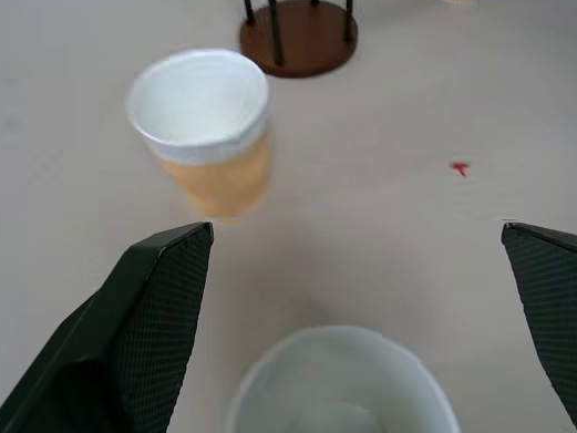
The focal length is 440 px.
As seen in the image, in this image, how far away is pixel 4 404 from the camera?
0.059 m

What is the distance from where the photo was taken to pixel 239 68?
0.239 meters

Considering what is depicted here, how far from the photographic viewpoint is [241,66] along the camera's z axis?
0.238 meters

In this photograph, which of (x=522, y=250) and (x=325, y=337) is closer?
(x=522, y=250)

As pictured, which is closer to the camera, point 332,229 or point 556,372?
point 556,372

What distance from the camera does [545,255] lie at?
0.084 metres

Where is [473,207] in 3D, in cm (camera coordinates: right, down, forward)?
(11.9, -0.6, 27.4)

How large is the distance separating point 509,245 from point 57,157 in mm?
336

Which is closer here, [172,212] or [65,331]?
[65,331]

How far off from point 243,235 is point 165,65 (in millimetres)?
112

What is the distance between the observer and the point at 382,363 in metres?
0.163

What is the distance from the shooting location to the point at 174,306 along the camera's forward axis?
0.265ft

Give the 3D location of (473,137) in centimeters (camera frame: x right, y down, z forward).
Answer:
(13.3, -5.7, 30.5)

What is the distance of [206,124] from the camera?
0.879 ft

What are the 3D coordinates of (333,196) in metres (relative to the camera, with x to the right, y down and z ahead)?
(0.031, -0.013, 0.293)

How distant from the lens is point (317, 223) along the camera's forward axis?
283 millimetres

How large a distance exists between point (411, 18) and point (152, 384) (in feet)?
1.310

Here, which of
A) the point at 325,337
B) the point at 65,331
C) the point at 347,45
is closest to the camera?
the point at 65,331

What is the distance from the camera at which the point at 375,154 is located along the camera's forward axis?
308 mm

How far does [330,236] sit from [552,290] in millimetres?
196

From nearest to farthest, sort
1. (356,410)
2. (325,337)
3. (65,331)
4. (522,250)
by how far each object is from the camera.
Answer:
(65,331), (522,250), (325,337), (356,410)

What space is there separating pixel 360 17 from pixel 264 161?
0.697 ft

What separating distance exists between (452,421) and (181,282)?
0.331ft
